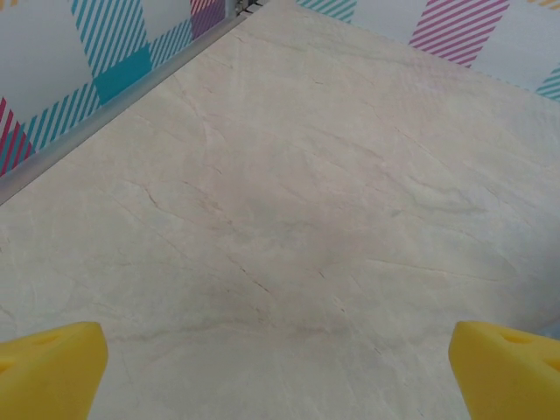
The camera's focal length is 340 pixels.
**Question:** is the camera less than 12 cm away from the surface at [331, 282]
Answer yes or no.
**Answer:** no

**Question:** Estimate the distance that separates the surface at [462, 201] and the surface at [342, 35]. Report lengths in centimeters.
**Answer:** 27.6 cm

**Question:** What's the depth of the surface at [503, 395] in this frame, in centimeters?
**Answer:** 7.5 cm

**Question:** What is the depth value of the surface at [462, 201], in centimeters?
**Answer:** 30.0 cm

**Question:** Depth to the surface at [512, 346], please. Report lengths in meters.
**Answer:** 0.075 m

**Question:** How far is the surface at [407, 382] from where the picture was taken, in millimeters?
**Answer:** 206 mm

